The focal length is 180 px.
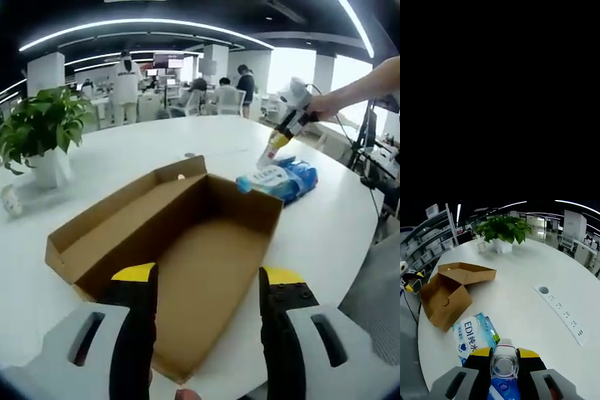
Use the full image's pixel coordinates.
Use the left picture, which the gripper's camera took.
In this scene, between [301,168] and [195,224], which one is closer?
[195,224]

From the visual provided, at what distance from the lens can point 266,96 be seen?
13.853 ft

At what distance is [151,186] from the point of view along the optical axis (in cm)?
40.7

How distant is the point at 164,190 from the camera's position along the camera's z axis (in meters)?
0.344

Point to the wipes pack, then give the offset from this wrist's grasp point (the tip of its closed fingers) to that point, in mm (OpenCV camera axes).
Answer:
[280,179], offset (183, -91, 246)

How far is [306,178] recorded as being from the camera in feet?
1.421

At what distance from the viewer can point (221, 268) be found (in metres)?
0.270

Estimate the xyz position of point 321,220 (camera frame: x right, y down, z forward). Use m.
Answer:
(0.303, 0.054, 0.365)

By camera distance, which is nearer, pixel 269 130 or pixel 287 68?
pixel 269 130

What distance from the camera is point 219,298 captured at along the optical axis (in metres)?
0.229

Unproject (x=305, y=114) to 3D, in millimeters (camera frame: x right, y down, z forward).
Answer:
(257, -207, 338)

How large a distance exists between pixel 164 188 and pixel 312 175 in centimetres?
42.6

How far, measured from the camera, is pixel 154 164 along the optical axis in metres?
0.538

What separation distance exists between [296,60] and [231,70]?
2.762m

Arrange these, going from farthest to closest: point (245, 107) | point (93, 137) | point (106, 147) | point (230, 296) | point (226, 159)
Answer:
point (245, 107) > point (93, 137) > point (106, 147) > point (226, 159) > point (230, 296)

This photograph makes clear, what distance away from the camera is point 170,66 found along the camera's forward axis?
8.774 feet

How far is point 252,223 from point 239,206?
1.64 inches

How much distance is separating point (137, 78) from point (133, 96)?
301 millimetres
